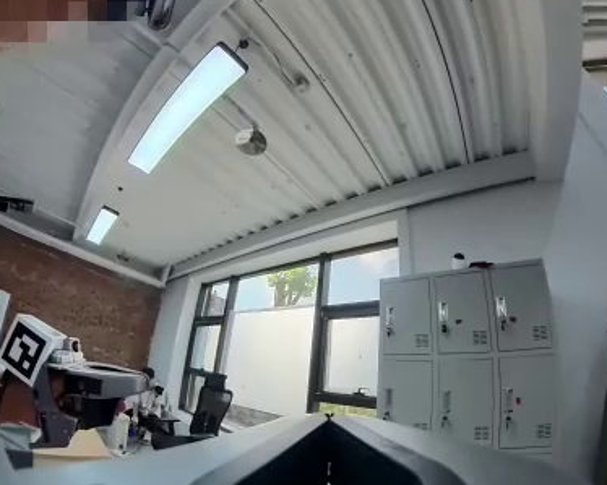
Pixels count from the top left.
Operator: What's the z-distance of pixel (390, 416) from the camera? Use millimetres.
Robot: Roughly 993 mm
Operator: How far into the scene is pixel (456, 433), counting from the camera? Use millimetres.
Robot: Roughly 775 mm
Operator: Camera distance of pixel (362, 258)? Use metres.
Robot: Roughly 2.543 m
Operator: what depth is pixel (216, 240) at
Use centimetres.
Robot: Roughly 361.3 cm
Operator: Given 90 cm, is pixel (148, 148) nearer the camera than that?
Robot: No
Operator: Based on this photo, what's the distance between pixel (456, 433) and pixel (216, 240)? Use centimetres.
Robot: Roughly 358.3 cm
